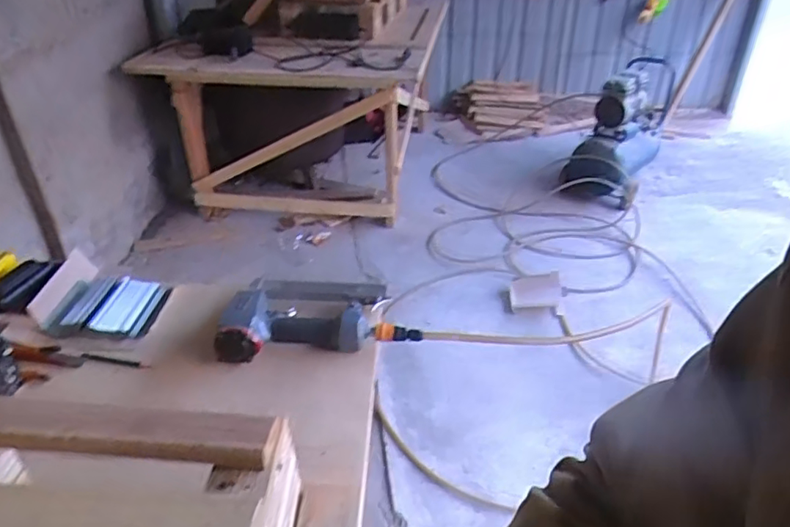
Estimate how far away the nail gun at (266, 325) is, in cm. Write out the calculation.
Endpoints: (217, 325), (369, 325)
True size ≈ 21.8 cm
Size in the image = 369 - 217 = 152 px
Focal length ≈ 580 px
Depth = focal length × true size / size in the image = 580 × 21.8 / 152 = 83.2 cm
